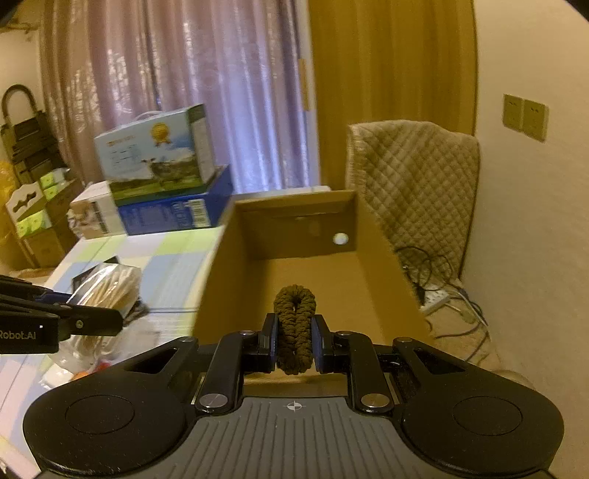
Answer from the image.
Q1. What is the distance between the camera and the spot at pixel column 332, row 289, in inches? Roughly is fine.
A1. ~18 in

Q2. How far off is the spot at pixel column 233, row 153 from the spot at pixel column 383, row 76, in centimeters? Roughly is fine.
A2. ~113 cm

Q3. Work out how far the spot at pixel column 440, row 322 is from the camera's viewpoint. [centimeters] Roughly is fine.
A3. ~74 cm

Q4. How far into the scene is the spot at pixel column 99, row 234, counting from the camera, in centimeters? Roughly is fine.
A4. ~68 cm

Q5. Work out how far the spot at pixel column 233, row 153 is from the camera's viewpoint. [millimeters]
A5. ~1554 mm

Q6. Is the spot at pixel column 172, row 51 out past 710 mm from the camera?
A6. yep

